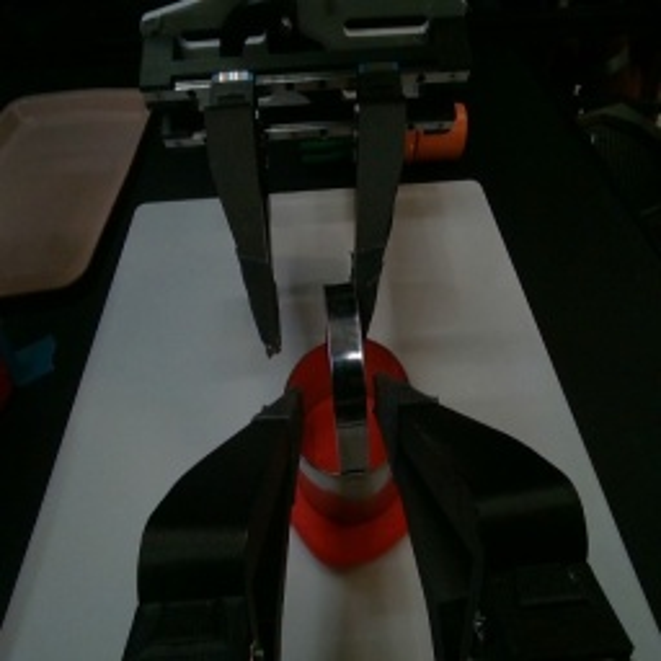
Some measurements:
Between pixel (285, 228) and pixel (81, 473), the one more in the foreground is pixel (81, 473).
From pixel (81, 473) to pixel (507, 148) it is 14.1 in.
When pixel (91, 223) and pixel (151, 535) are compared by distance to the camera, the closer is pixel (151, 535).
From pixel (151, 535) to pixel (285, 228) it is 9.5 in.
From the lens, pixel (543, 321) is about 9.7 in away.
The camera is separated from pixel (254, 101) by 6.5 in.
Pixel (507, 148) appears at a camera distance of 13.6 in.
